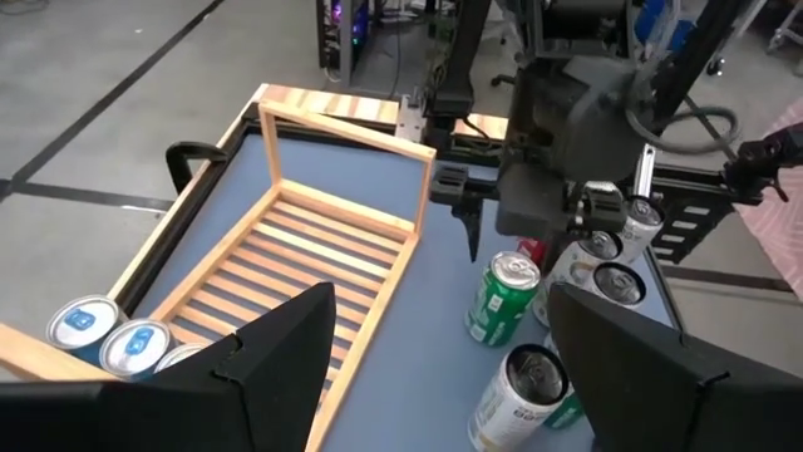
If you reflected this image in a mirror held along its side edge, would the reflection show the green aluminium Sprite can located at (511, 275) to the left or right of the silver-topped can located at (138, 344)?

left

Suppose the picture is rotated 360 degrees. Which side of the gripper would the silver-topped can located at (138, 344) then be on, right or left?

left

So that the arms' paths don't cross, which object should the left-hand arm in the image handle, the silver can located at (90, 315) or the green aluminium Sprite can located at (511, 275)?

the silver can

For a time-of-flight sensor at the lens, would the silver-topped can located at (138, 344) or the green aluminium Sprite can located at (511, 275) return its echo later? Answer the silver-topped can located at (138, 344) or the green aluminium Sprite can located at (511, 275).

the green aluminium Sprite can

